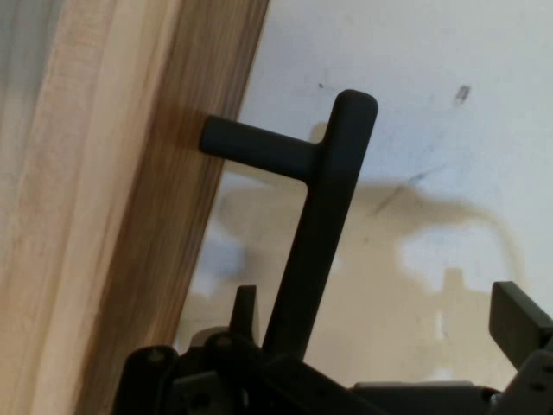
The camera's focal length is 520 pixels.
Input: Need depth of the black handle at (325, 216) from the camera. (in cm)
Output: About 17.6 cm.
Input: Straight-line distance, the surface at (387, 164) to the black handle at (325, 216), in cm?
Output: About 8.0 cm.
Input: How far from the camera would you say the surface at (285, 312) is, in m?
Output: About 0.178 m.
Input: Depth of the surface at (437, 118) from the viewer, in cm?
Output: About 24.1 cm.
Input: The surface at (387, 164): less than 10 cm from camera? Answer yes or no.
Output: No.
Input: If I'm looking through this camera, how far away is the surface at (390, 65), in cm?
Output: About 24.3 cm.
